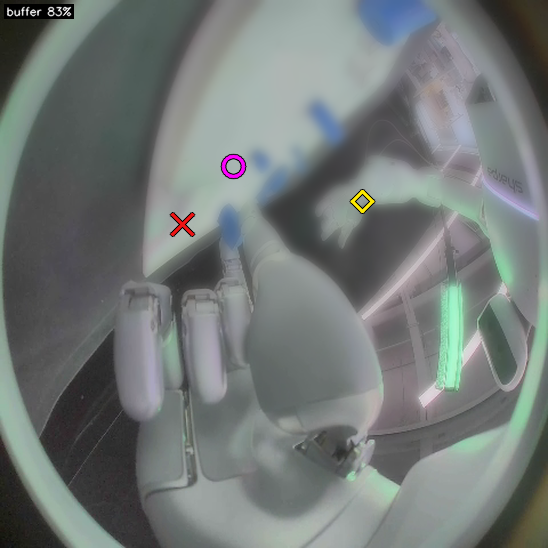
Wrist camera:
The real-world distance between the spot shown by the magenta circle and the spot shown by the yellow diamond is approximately 37.0 centimetres.
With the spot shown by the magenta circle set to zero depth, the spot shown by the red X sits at 3.6 centimetres.
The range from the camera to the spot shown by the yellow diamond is 34.1 centimetres.
